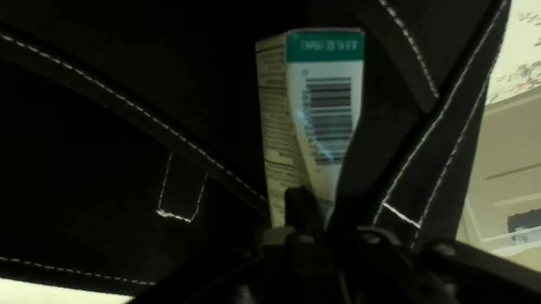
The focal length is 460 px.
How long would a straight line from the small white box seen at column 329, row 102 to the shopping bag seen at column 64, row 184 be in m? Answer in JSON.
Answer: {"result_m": 0.140}
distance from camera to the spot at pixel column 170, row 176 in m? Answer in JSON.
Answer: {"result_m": 0.251}
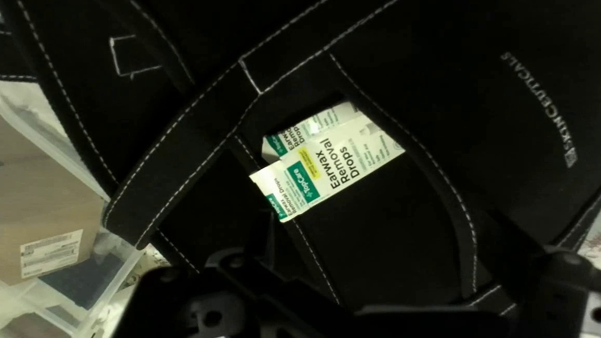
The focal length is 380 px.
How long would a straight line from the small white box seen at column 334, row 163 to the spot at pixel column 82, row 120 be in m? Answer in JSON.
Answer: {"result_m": 0.150}
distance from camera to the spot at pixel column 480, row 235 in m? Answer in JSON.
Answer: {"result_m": 0.156}
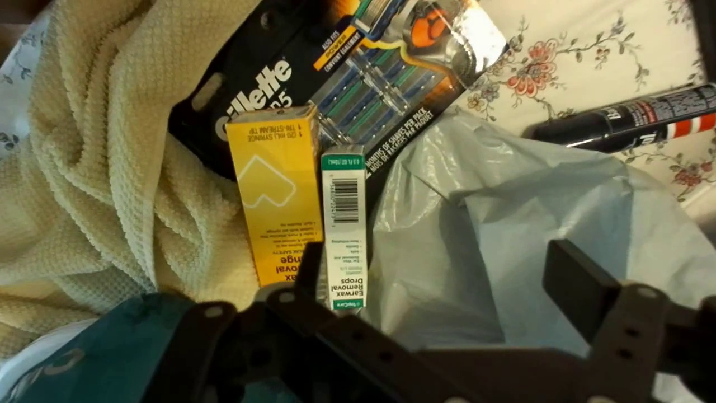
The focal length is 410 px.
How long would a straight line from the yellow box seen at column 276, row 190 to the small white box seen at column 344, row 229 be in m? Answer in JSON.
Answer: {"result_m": 0.048}
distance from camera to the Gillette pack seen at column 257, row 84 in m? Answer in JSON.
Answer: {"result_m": 0.270}
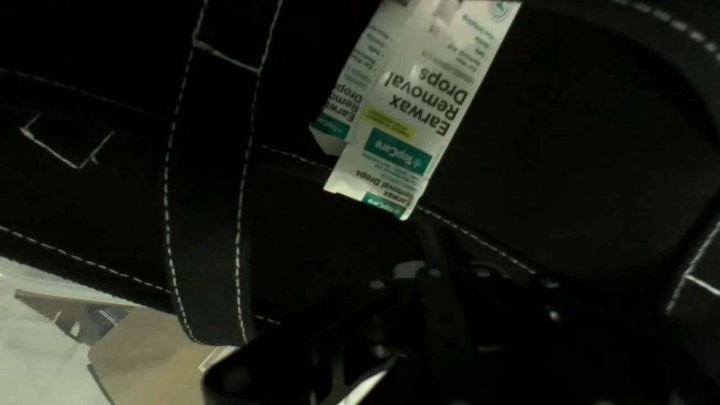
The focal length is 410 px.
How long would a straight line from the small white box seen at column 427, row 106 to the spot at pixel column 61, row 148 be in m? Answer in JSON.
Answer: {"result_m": 0.143}
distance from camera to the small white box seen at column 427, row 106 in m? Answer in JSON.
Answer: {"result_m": 0.171}
